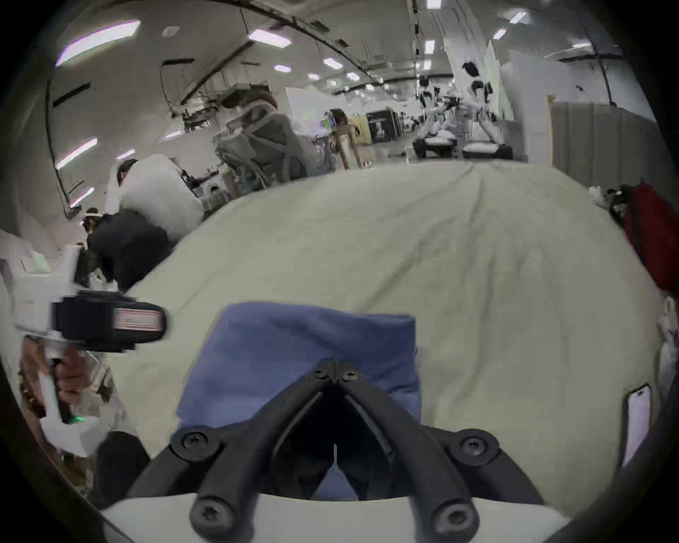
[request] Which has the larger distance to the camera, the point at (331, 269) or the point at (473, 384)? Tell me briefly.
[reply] Probably the point at (331, 269).
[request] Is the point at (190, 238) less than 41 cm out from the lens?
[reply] no
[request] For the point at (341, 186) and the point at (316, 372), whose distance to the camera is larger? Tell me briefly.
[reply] The point at (341, 186), by depth.
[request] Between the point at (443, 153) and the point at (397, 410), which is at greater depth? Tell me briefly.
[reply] the point at (443, 153)
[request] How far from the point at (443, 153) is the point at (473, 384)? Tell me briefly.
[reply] Best guess: 375.8 cm.
